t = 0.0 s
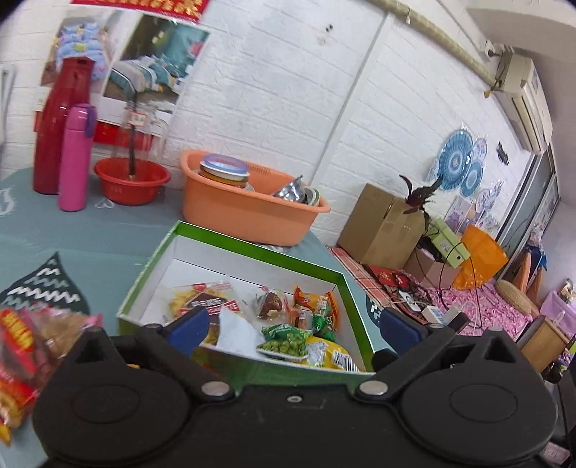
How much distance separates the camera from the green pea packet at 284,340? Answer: The camera depth at the green pea packet at 284,340 is 278 millimetres.
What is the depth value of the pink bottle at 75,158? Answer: The pink bottle at 75,158 sits 332 millimetres from the camera.
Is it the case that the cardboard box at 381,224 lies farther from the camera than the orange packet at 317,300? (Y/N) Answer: Y
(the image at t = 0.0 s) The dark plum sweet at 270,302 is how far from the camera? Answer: Relative to the camera, the dark plum sweet at 270,302 sits at a depth of 354 millimetres.
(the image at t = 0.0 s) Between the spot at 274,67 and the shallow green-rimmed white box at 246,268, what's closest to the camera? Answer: For the spot at 274,67 versus the shallow green-rimmed white box at 246,268, closer to the camera is the shallow green-rimmed white box at 246,268.
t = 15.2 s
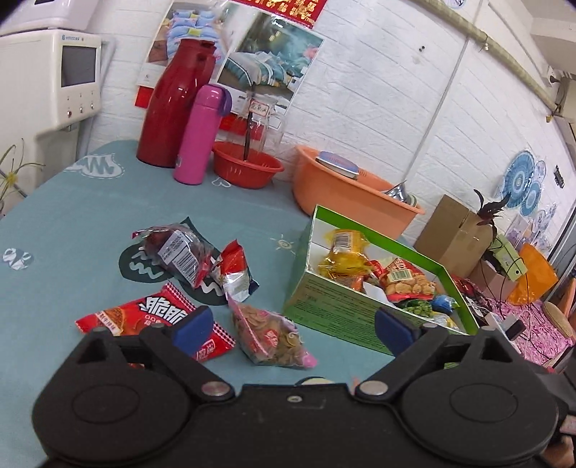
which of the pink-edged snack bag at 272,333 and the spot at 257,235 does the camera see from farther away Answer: Comparing how far the pink-edged snack bag at 272,333 and the spot at 257,235 are from the camera, the farther is the spot at 257,235.
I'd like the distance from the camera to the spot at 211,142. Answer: In this image, the depth of the spot at 211,142 is roughly 466 millimetres.
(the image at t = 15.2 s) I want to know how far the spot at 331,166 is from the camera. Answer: Measured from the camera, the spot at 331,166 is 568 millimetres away.
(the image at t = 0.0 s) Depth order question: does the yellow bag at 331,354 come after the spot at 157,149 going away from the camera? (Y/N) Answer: N
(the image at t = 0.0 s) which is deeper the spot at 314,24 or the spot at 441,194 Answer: Between the spot at 314,24 and the spot at 441,194, the greater distance from the camera belongs to the spot at 441,194.
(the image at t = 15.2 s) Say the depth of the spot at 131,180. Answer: Seen from the camera, the spot at 131,180 lies at a depth of 417 millimetres.
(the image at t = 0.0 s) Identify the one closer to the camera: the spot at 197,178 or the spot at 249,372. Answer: Of the spot at 197,178 and the spot at 249,372, the lower depth value goes to the spot at 249,372.
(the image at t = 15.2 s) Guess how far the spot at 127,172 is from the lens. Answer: The distance between the lens and the spot at 127,172 is 430 millimetres.
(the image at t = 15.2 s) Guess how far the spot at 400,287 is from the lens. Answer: The camera sees the spot at 400,287 at a depth of 331 millimetres.
